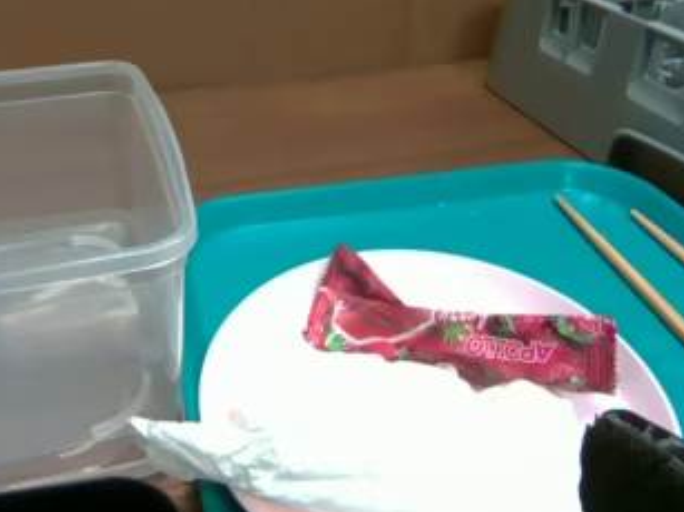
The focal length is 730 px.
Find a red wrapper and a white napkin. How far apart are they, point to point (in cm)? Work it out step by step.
Red wrapper: at (542, 348), depth ≈ 28.7 cm
White napkin: at (424, 457), depth ≈ 26.5 cm
Gap across the image ≈ 6.3 cm
Depth gap = 28.7 − 26.5 = 2.2 cm
Distance = √(gap across the image² + depth gap²) = √(6.3² + 2.2²) = 6.7 cm
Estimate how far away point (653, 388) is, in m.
0.288
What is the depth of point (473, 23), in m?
0.662
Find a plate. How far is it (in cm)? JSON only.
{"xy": [448, 281], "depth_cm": 36.1}
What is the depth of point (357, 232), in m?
0.427
